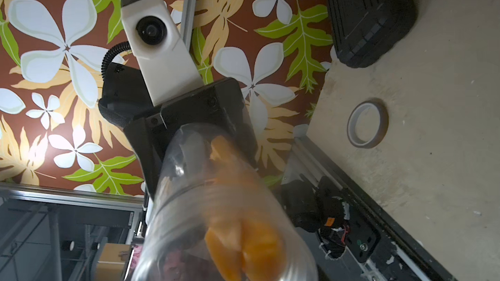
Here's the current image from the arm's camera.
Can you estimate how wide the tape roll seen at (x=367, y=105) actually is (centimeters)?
8.5

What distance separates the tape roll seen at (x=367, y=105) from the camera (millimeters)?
482

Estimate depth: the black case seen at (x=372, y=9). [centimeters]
42.7

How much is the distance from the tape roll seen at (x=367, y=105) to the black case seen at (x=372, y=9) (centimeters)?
16.6

